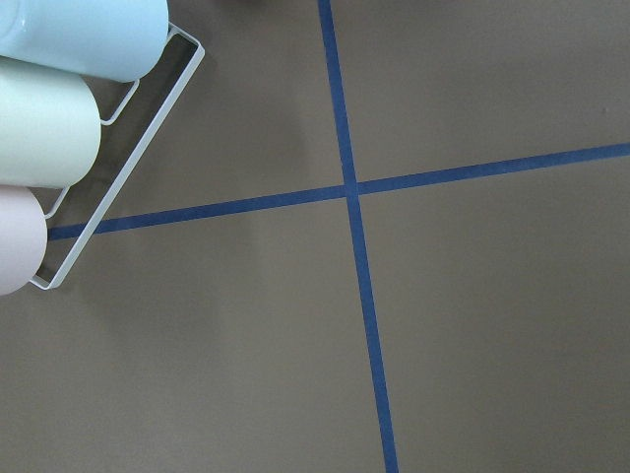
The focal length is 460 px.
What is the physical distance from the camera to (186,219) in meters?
0.364

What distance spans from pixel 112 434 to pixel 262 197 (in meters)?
0.225

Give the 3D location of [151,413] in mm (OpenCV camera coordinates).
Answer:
(-132, 140, 367)

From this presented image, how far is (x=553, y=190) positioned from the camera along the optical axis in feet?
1.175

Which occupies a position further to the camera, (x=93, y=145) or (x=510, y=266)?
(x=510, y=266)

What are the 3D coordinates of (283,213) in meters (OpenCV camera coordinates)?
(-0.025, -0.020, 0.362)

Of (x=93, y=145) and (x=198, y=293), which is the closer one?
(x=93, y=145)

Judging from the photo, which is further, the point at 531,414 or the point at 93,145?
the point at 531,414

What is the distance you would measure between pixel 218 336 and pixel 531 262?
0.254 metres

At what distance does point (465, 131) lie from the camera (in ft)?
1.177

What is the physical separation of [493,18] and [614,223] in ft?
0.611

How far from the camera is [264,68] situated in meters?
0.361

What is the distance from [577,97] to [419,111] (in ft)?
0.405

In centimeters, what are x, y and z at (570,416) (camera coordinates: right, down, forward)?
(20.1, 14.0, 36.0)

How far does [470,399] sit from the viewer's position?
36.2 cm

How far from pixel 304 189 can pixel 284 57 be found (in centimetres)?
10.5

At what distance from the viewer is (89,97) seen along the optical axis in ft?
0.886

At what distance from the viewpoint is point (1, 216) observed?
9.97 inches

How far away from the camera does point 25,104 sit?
23.8 cm

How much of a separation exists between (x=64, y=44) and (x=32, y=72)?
1.05 inches

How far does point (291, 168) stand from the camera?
36.2 cm
